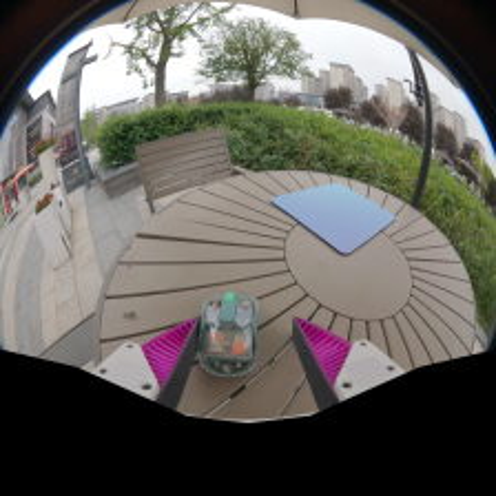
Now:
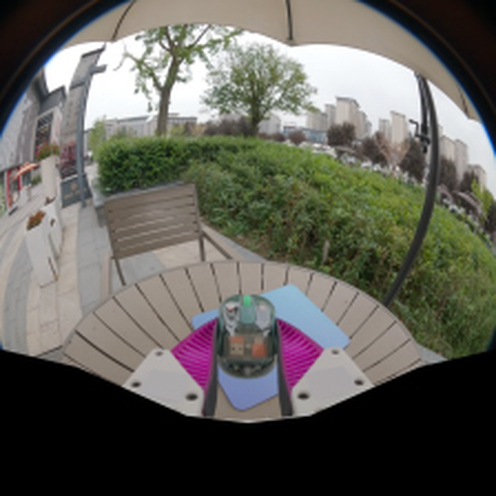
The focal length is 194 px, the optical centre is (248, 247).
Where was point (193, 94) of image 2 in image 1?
[187, 68]
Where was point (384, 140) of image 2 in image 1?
[381, 103]
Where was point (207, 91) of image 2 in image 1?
[201, 63]
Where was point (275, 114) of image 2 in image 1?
[270, 80]
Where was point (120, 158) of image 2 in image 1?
[125, 131]
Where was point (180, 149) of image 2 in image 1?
[183, 116]
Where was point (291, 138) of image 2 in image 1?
[287, 103]
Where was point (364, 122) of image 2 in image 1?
[360, 87]
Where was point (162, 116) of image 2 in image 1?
[159, 90]
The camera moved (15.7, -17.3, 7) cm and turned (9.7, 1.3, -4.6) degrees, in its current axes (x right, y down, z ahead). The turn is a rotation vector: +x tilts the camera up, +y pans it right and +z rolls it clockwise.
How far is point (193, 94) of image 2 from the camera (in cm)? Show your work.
Match in image 1: (187, 68)
Lens distortion: too large to triangulate
Depth ≈ 386.0 cm
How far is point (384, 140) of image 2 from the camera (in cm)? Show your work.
Match in image 1: (381, 103)
Lens distortion: too large to triangulate
Depth ≈ 336.3 cm
